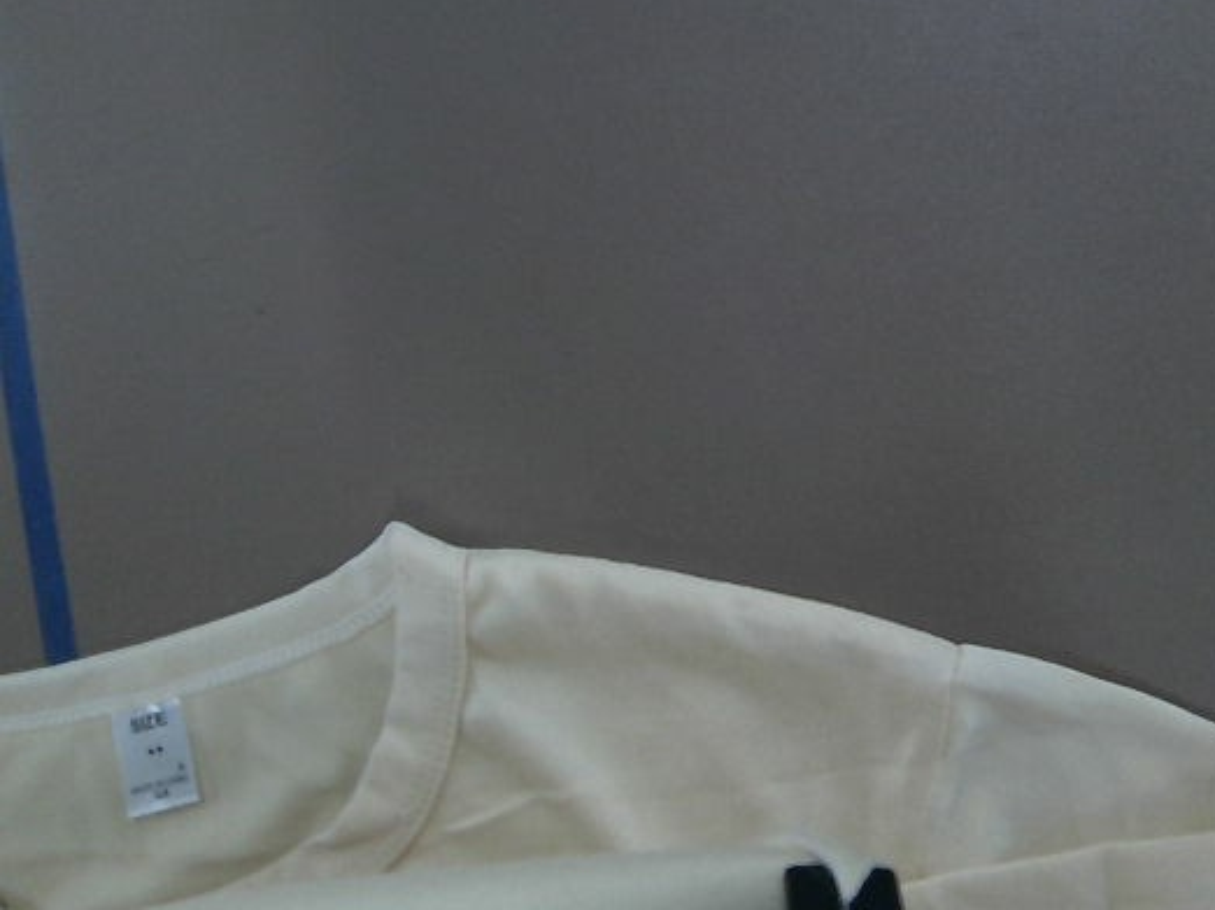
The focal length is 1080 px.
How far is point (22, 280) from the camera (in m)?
0.290
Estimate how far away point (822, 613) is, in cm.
23.8
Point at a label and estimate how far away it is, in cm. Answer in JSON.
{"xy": [157, 752], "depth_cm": 27.1}
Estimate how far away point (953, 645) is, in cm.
23.2
